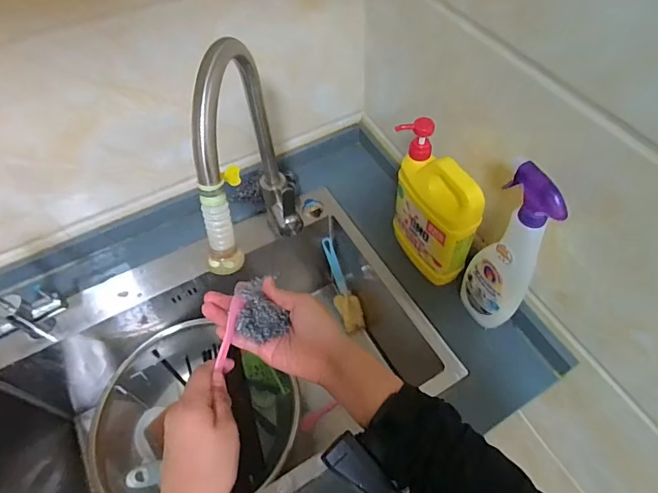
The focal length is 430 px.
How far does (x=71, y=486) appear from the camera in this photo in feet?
2.757

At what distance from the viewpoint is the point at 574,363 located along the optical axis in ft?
1.976

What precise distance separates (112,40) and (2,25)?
0.119m

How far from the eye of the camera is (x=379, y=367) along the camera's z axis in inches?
15.20

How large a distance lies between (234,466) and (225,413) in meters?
0.040

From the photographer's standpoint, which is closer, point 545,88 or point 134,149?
point 545,88

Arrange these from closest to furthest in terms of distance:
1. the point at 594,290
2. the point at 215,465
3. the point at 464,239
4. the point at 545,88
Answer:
the point at 215,465 < the point at 545,88 < the point at 594,290 < the point at 464,239

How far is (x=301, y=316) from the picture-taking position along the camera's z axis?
1.363 ft

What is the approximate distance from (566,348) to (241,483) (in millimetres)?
526

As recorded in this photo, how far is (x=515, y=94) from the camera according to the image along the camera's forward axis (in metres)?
0.517

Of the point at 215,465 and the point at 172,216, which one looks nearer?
the point at 215,465

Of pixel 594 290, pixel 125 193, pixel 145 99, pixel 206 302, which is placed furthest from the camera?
pixel 125 193

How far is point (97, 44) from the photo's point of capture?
603 mm

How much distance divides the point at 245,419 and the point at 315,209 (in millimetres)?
387

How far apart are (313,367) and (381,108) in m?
0.564

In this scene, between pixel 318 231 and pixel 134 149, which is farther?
pixel 318 231

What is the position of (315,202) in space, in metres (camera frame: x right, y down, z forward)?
(-0.023, -0.088, 0.846)

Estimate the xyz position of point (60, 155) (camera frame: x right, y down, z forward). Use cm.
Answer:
(-40.4, -13.9, 67.7)

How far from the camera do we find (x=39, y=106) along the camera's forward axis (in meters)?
0.616

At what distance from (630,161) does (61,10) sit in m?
0.689

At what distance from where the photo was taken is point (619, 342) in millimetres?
519

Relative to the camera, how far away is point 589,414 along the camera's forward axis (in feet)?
2.064

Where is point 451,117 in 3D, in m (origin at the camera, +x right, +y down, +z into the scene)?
(0.188, -0.198, 0.642)
